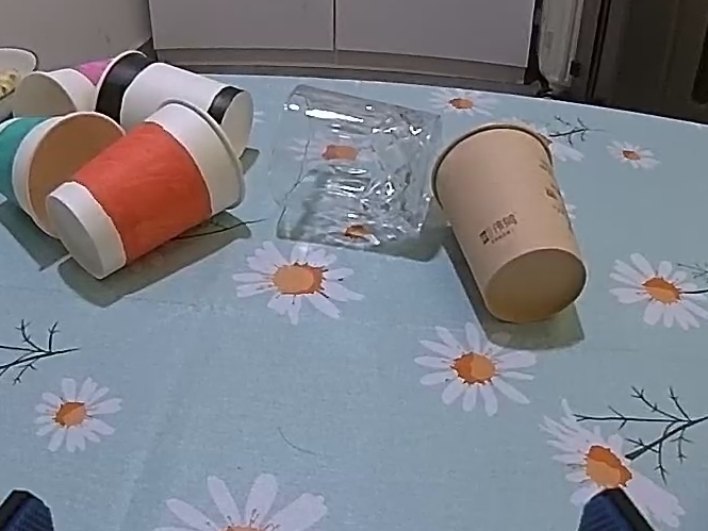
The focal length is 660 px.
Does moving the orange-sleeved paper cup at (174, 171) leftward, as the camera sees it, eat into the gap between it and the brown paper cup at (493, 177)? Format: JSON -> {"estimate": "no"}
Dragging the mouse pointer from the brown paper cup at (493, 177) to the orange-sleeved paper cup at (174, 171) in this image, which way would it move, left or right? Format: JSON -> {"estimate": "left"}
